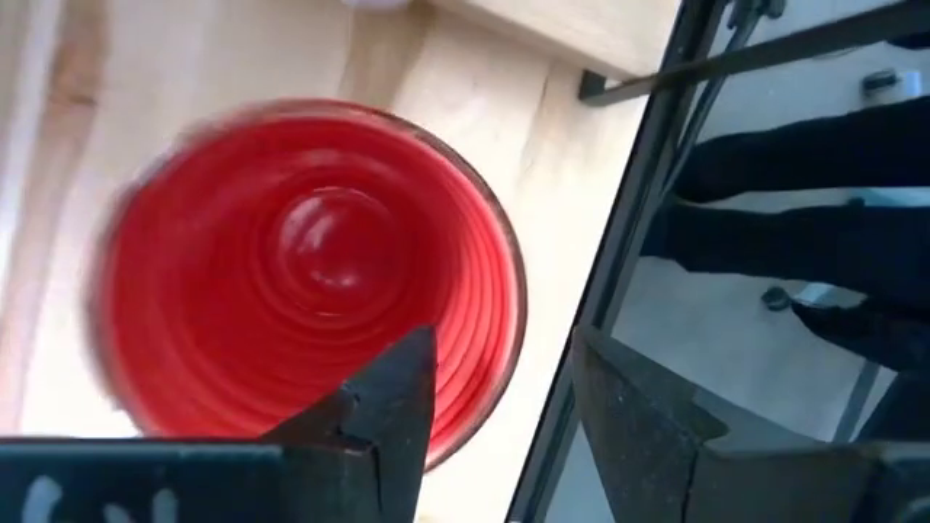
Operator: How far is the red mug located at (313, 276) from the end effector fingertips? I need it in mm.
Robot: 101
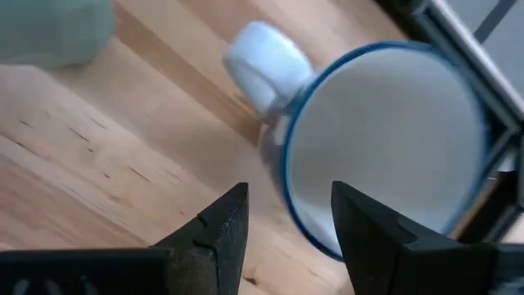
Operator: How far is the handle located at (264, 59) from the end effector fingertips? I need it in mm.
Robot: 55
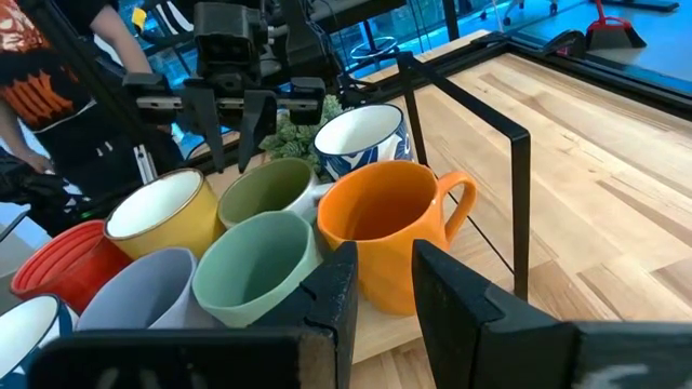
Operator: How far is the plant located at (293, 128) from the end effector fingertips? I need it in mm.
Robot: 330
